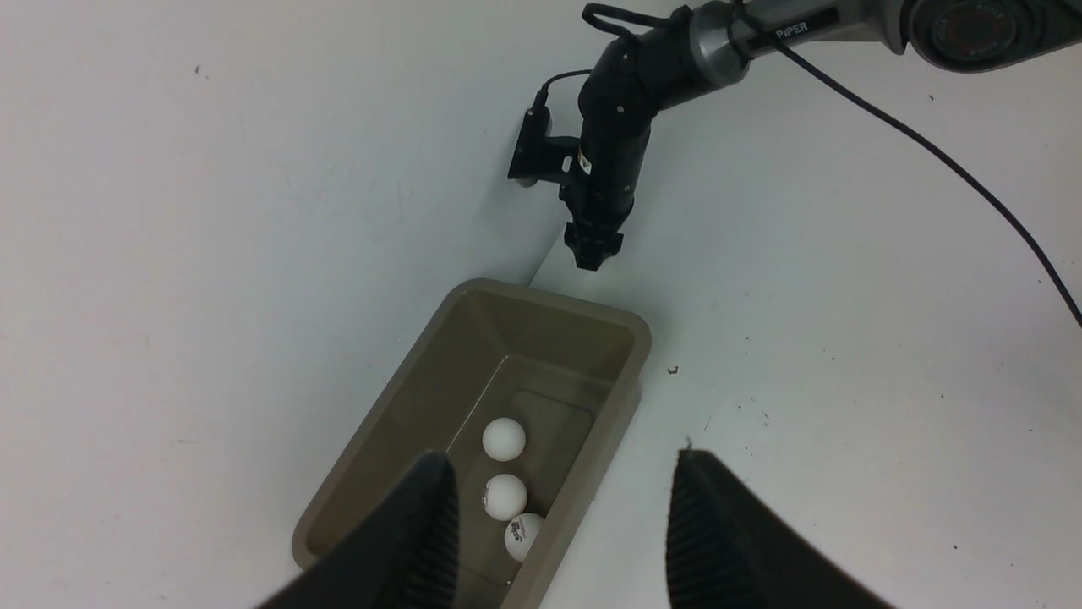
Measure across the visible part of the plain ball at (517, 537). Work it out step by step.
Actual span ≈ 3.8 cm
Edges: (509, 553), (531, 513)
Span in the image = √((531 − 509)² + (553 − 513)²) = 46 px
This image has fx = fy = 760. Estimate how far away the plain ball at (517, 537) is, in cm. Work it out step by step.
Distance = focal length × actual span / span in the image = 760 × 3.8 / 46 = 62.8 cm
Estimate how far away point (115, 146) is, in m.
0.463
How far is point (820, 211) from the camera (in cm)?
75.1
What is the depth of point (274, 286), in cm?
58.2
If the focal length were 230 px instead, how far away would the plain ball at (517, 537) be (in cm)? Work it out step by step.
Distance = focal length × actual span / span in the image = 230 × 3.8 / 46 = 19.0 cm
